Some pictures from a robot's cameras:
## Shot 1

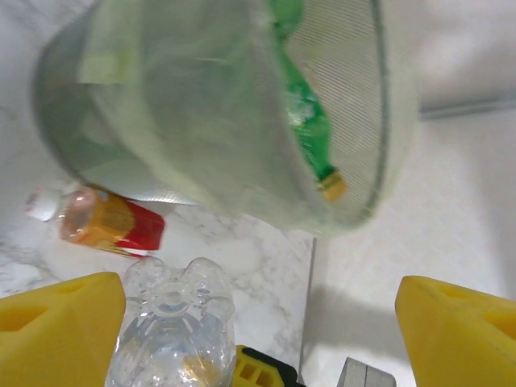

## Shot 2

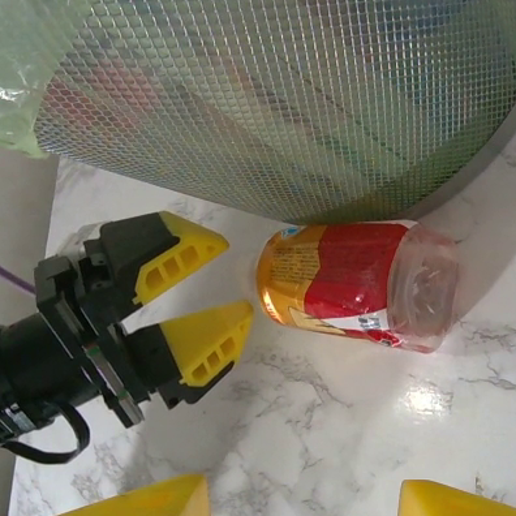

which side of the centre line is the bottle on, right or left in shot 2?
Right
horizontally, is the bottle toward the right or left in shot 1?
Left
